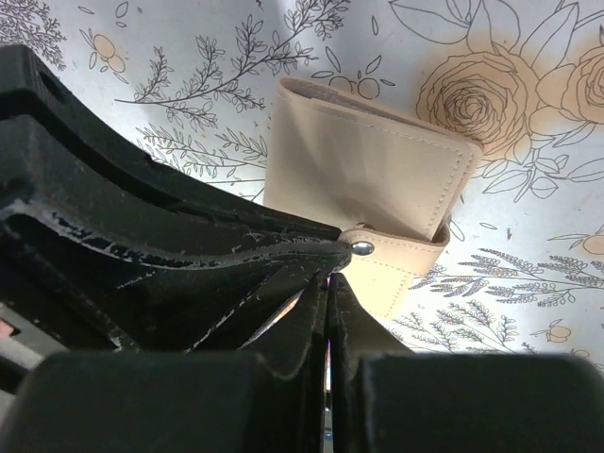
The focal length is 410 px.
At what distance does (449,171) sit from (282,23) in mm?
78

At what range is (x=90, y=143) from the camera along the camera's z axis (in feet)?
0.315

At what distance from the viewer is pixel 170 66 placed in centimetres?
17.4

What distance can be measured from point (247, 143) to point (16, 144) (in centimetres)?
12.0

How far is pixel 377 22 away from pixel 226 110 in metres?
0.075

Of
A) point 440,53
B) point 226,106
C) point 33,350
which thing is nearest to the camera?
point 33,350

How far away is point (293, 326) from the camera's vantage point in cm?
9.5

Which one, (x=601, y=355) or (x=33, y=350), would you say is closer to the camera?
(x=33, y=350)

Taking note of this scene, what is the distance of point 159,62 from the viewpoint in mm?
174

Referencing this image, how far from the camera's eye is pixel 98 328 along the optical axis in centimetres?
9.4

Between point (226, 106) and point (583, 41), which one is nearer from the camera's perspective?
point (583, 41)

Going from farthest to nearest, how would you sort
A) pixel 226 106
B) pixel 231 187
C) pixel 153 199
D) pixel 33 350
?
pixel 231 187 → pixel 226 106 → pixel 153 199 → pixel 33 350

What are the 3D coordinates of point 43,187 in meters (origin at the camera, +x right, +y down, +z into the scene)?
(-0.041, -0.006, 0.068)

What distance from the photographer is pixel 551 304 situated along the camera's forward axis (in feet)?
0.600

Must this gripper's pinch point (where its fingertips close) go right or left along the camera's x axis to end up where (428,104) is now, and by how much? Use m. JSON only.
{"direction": "right", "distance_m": 0.035}

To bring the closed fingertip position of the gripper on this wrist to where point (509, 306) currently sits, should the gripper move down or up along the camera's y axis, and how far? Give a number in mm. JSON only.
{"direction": "down", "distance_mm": 19}

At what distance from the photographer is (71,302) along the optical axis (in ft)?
0.277

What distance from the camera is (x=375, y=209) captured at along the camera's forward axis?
15.6 cm

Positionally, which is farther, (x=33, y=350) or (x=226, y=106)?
(x=226, y=106)

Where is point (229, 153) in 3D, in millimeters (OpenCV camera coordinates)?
(-33, -34, 194)

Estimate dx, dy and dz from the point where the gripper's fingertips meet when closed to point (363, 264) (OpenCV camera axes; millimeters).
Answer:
(17, -4, 25)

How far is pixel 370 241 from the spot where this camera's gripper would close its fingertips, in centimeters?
2.6

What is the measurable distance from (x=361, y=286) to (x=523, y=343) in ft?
0.323

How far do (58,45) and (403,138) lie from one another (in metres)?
0.159

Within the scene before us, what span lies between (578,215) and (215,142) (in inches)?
6.16

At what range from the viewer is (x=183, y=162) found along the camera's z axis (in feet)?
0.686

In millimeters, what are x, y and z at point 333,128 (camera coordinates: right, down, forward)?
(11, -34, 143)
